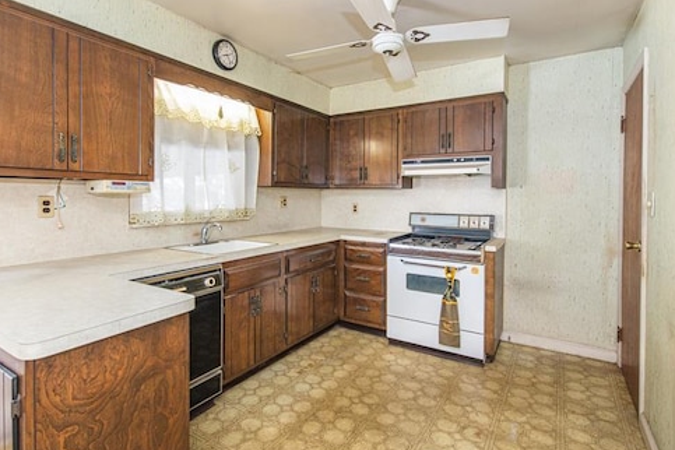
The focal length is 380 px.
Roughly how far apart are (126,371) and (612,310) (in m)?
3.60

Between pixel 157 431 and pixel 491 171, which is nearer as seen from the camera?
pixel 157 431

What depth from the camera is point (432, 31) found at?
2162 mm

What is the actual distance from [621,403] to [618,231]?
133cm

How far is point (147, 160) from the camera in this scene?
2.29 m

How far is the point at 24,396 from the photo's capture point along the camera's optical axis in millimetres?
1030

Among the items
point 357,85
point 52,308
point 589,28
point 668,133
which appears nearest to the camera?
point 52,308

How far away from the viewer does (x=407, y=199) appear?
4047mm

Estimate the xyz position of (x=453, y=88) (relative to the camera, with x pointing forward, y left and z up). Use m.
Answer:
(3.55, -1.09, 1.29)

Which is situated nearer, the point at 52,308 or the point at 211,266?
the point at 52,308

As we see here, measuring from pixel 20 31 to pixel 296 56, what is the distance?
151cm

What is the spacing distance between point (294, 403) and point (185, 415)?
1140 mm

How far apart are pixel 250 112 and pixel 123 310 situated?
236cm

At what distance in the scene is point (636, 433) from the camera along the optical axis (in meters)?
2.27

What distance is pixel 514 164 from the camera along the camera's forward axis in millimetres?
3555

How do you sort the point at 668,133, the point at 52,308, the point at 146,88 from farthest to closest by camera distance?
the point at 146,88, the point at 668,133, the point at 52,308

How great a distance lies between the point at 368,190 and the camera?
430cm

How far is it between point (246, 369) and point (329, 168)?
230 centimetres

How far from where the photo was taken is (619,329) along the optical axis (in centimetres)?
314

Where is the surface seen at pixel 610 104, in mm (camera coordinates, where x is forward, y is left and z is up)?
(3167, -2239, 1005)

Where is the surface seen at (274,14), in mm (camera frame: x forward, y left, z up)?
(2540, 441, 1465)

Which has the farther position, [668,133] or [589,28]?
[589,28]

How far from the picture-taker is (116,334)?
1.20 meters
